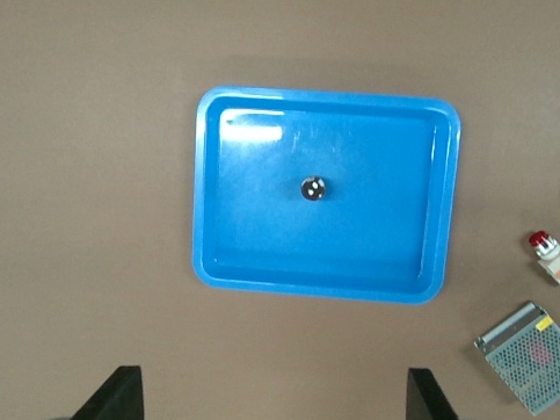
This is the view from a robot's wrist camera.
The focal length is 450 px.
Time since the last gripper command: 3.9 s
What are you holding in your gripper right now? Nothing.
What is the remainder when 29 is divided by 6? 5.
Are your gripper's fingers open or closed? Open.
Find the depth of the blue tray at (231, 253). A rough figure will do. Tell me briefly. 63cm or so.
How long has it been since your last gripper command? 3.9 seconds.
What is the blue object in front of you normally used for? It is a tray, normally used for holding or carrying things.
